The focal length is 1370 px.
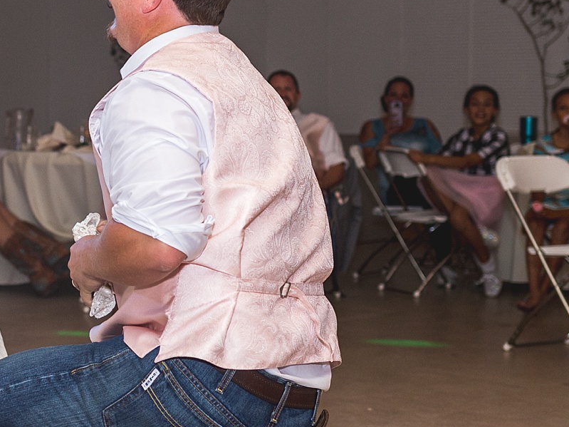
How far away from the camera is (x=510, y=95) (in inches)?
400

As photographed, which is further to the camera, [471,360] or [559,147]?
[559,147]

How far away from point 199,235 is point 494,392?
10.4 feet

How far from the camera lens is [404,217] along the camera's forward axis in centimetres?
779

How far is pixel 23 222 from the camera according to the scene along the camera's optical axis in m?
7.38

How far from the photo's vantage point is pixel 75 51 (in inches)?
485

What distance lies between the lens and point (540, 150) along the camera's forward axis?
7578mm

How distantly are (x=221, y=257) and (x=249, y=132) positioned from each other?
20 cm

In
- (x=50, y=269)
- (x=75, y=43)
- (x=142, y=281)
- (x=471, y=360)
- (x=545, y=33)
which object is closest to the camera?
(x=142, y=281)

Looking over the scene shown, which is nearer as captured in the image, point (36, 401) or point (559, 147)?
point (36, 401)

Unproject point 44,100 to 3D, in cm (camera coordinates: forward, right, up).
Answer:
(1245, -220, 104)

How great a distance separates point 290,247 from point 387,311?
5026 mm

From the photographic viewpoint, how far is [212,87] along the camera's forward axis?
2049mm

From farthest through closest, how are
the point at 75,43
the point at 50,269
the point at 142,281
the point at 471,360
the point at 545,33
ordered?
1. the point at 75,43
2. the point at 545,33
3. the point at 50,269
4. the point at 471,360
5. the point at 142,281

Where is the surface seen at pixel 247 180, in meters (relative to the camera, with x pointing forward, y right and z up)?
(2.08, -0.06, 0.05)

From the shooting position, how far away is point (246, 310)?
6.81 ft

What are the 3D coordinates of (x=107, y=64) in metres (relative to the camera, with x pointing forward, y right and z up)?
(12.11, -1.57, 1.32)

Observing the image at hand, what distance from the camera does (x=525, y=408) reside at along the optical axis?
186 inches

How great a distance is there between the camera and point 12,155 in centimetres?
755

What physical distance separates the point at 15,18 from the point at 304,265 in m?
10.4

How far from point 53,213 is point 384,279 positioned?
195cm

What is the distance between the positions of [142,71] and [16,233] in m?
5.35

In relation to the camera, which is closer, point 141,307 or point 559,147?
point 141,307
